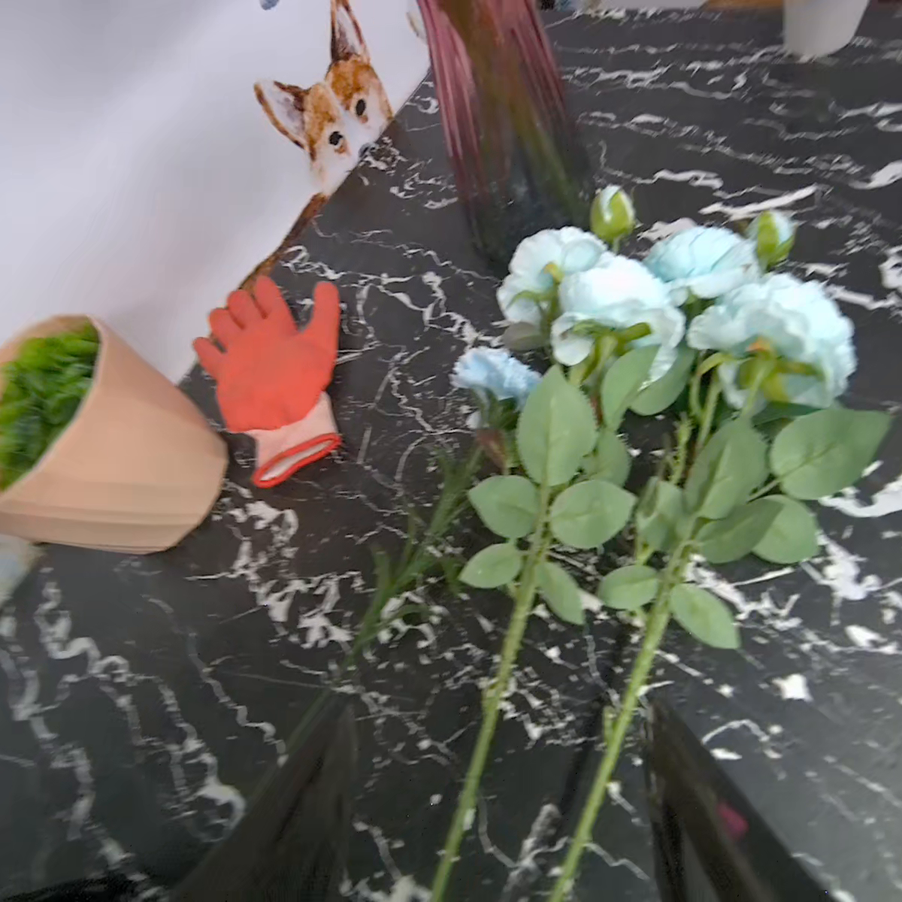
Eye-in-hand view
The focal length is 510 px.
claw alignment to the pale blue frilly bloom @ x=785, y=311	right 13.2 centimetres / up 3.2 centimetres
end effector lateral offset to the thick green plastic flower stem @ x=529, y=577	right 1.3 centimetres
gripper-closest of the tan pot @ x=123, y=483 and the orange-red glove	the tan pot
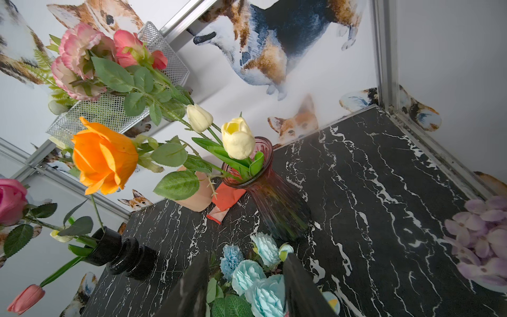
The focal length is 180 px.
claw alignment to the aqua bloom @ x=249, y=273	right 0.4 centimetres / down 23.1 centimetres
